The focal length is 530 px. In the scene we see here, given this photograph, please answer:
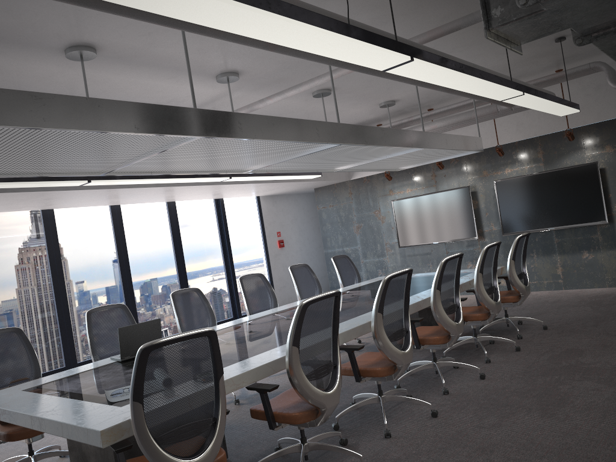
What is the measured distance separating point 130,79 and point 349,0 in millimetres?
2367

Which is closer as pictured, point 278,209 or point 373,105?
point 373,105

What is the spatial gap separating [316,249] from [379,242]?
2.45m

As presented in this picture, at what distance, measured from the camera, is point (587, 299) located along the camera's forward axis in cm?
763

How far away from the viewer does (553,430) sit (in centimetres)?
352

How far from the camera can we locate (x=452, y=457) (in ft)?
11.0

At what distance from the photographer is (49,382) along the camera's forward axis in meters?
3.97

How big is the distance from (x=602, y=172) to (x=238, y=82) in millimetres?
5765

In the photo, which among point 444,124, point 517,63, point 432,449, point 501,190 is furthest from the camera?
point 501,190

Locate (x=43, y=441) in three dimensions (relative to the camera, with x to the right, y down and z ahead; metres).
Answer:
(-2.51, 1.99, 5.05)

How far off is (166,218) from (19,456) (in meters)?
6.10

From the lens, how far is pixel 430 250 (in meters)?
10.1

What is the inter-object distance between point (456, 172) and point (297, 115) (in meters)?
3.34

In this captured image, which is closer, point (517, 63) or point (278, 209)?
point (517, 63)

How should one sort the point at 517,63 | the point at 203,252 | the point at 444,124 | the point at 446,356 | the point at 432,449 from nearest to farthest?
the point at 432,449
the point at 446,356
the point at 517,63
the point at 444,124
the point at 203,252

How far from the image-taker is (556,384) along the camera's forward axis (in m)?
4.37

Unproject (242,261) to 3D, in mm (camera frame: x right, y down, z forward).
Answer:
(-1363, 634, 11141)

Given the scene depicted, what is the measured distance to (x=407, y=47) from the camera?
313 centimetres

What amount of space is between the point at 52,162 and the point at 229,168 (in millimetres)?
1904

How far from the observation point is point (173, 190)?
26.9 ft

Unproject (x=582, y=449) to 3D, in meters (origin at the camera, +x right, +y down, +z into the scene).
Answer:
(1.65, 1.31, 3.20)

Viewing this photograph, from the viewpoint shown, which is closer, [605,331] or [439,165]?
[605,331]

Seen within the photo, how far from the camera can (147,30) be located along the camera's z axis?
4.28 metres
